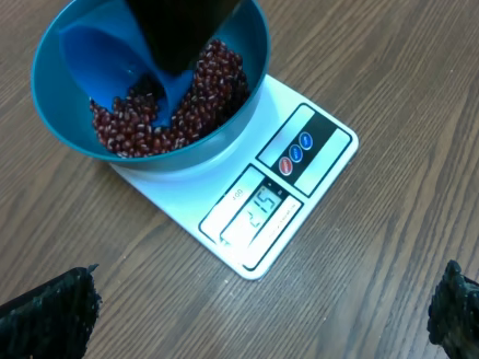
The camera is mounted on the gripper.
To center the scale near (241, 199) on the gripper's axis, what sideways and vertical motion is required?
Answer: Left 0.9 in / down 3.1 in.
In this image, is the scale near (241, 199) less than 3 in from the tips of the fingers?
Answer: No.
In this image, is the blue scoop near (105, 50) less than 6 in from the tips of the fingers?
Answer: No.
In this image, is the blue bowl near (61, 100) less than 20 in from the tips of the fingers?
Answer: Yes.
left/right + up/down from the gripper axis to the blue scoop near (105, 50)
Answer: Left 4.6 in / up 1.3 in.
